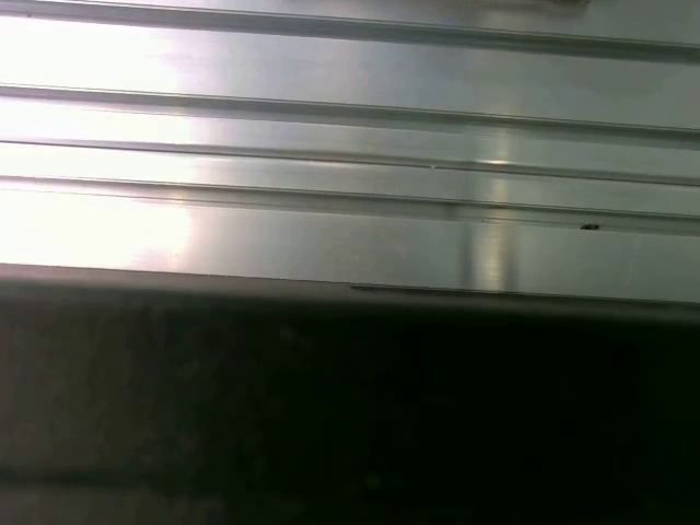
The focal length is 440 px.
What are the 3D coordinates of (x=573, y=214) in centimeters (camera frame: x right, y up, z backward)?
(10.6, 2.4, -20.2)

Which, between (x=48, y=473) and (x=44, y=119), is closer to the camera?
(x=48, y=473)

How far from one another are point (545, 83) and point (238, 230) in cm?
15.4

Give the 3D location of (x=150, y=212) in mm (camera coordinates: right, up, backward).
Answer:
(-90, 25, -196)

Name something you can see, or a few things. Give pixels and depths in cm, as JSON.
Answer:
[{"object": "slatted table", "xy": [329, 143], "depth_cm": 19.7}]

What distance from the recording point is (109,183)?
0.196 metres

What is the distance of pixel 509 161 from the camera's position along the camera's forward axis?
199 mm

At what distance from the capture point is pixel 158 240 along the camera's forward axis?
19.6 cm

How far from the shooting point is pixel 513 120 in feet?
0.642

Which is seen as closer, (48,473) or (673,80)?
(48,473)

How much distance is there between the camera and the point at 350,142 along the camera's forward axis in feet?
0.646

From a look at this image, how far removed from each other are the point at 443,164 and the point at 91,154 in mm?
160

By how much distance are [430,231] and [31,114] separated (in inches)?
7.40

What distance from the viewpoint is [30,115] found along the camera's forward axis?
0.634 ft

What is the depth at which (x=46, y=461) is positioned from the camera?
0.161 m

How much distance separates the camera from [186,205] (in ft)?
0.648
